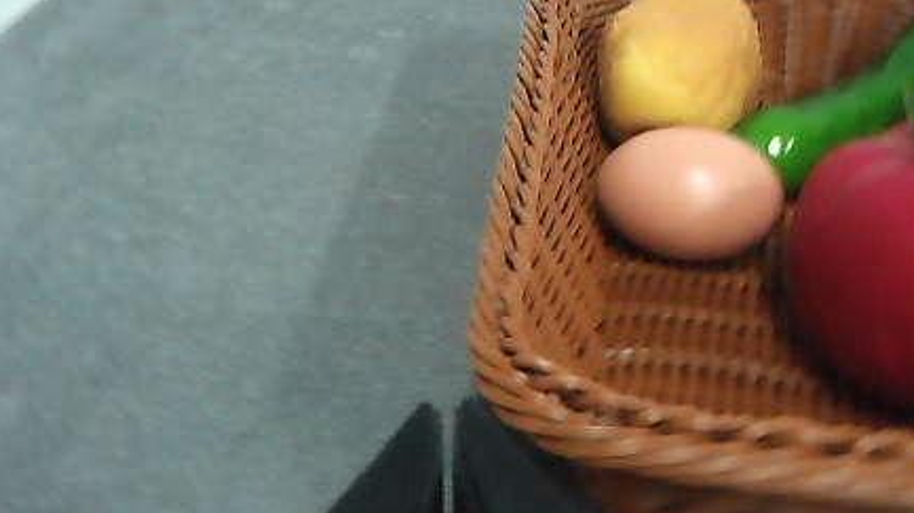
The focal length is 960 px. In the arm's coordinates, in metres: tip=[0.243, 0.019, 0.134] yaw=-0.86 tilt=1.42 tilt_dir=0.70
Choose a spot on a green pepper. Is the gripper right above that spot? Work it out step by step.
Green pepper: at (866, 93)
Going straight down, the gripper lands: below the picture
Gap right in the picture ~ 0.160 m
Gap up in the picture ~ 0.245 m
Picture right, in the arm's axes = (cos(yaw), sin(yaw)) = (cos(-0.86), sin(-0.86)) = (0.652, -0.758)
Picture up, in the arm's axes = (-sin(yaw), cos(yaw)) = (0.758, 0.652)
Move = gap right * picture right + gap up * picture up = 0.160 * (0.652, -0.758) + 0.245 * (0.758, 0.652) = (0.290, 0.038) m
New position = tip + move = (0.243, 0.019) + (0.290, 0.038) = (0.533, 0.057) m
Distance to move = sqrt(0.290**2 + 0.038**2) = 0.292 m
Lined up (within 0.02 m)? 0.292 >= 0.02, so no
